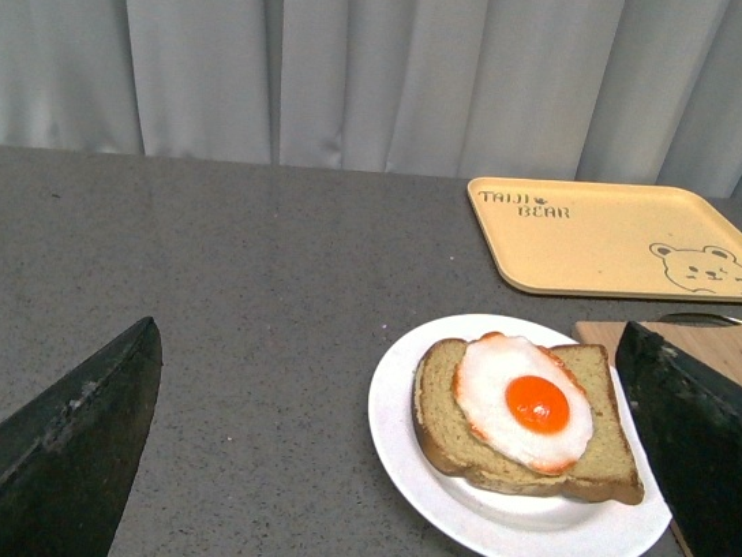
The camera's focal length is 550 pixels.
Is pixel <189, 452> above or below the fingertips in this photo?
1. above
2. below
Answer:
2
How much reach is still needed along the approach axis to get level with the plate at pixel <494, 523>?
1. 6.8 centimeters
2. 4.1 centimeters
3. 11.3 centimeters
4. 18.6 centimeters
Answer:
3
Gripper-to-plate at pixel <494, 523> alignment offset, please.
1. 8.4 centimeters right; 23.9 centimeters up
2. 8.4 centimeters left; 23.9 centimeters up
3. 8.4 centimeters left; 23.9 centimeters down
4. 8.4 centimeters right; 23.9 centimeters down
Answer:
4
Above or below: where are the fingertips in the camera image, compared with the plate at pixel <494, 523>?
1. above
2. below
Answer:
1
